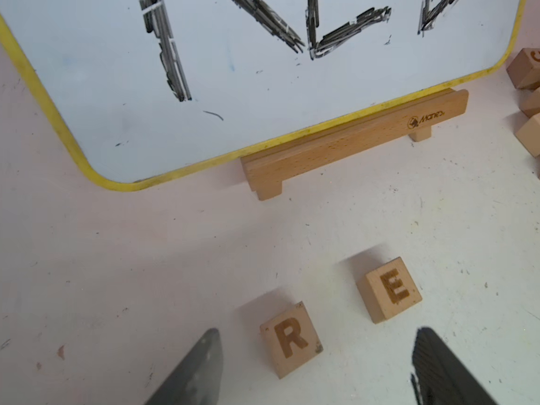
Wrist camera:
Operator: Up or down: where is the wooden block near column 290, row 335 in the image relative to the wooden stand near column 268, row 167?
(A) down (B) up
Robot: (A)
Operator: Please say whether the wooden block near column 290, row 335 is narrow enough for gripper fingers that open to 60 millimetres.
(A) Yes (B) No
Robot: (A)
